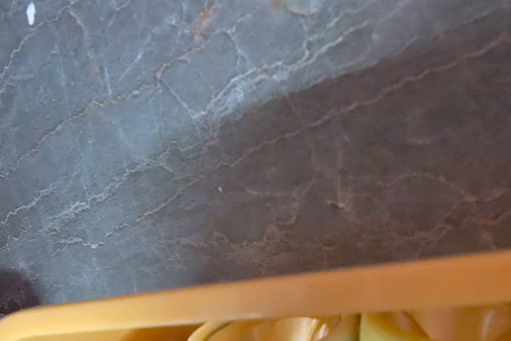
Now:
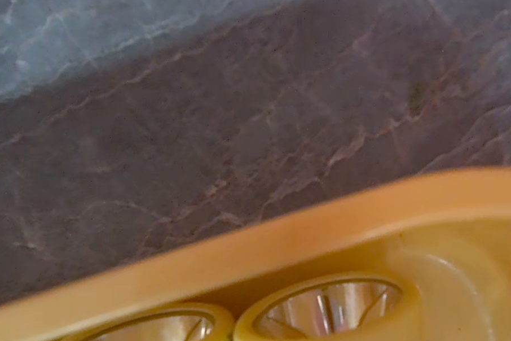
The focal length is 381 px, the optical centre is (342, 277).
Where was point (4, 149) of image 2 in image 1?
[340, 115]
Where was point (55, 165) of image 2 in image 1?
[380, 133]
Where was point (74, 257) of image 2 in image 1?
[374, 222]
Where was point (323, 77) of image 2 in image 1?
out of view
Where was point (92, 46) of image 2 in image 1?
[445, 19]
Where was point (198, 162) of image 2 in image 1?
out of view
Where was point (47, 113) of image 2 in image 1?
[386, 83]
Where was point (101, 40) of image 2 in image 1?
[455, 13]
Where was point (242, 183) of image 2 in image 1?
out of view
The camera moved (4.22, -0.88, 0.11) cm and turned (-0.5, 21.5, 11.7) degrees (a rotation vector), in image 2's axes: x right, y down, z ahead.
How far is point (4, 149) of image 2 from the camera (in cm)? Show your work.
Same point in image 1: (340, 115)
Lens distortion: small, but non-square pixels can throw off triangulation
Depth ≈ 10.6 cm
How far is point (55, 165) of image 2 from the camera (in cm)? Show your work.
Same point in image 1: (380, 133)
Lens distortion: small, but non-square pixels can throw off triangulation
Depth ≈ 10.8 cm
